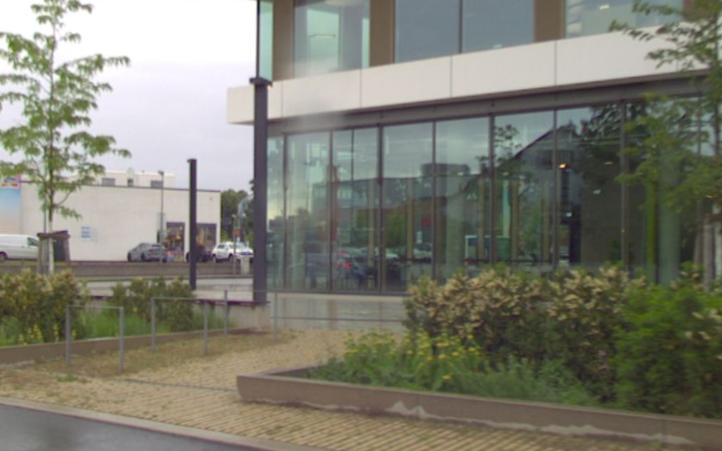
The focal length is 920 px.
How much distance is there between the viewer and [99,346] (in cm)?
1291

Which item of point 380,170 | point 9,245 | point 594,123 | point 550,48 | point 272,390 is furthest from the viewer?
point 9,245

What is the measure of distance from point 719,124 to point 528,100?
12.4m

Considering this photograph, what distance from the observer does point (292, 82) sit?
26571mm

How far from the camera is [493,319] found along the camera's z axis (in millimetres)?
11026

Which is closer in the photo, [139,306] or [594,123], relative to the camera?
[139,306]

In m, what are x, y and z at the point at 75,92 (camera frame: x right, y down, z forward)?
(-5.11, -2.34, 15.93)

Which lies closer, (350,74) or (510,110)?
(510,110)

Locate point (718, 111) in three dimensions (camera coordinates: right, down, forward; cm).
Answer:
(410, -129, 1137)

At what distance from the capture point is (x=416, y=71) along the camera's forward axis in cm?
2462

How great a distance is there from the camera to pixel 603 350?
34.5ft

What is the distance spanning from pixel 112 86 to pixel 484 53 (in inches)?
429

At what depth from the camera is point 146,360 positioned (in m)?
12.1

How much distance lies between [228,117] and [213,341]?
15.3m

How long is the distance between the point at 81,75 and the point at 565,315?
973cm

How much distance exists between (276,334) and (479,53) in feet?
36.7

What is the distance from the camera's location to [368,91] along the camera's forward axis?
25378 mm

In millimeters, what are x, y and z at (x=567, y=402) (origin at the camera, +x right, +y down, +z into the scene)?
(1715, 1464, 8039)

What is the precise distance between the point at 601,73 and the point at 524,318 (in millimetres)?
12557

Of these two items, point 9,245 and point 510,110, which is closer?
point 510,110

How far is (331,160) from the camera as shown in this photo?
87.6 ft

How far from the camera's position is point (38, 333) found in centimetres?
1264

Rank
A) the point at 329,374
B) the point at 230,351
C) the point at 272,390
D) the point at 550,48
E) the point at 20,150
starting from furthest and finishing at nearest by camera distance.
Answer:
the point at 550,48, the point at 20,150, the point at 230,351, the point at 329,374, the point at 272,390
